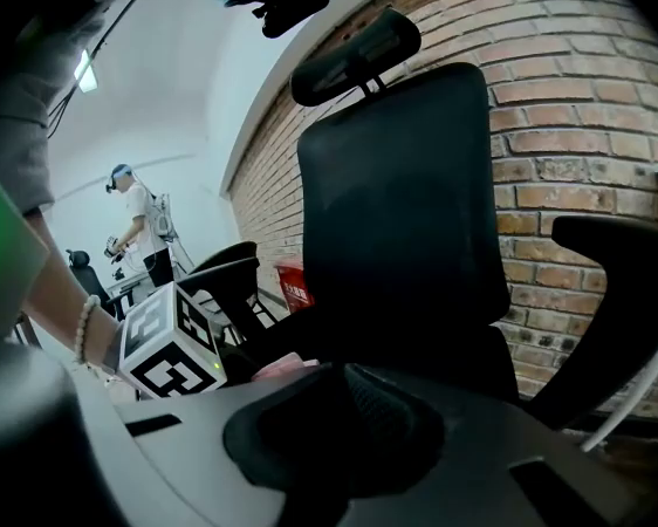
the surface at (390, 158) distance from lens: 342 mm
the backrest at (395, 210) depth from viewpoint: 341 mm
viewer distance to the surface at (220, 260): 646 mm
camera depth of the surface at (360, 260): 396 mm
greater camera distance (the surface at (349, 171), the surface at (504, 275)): The surface at (349, 171)
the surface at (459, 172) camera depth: 249 mm
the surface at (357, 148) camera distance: 398 mm
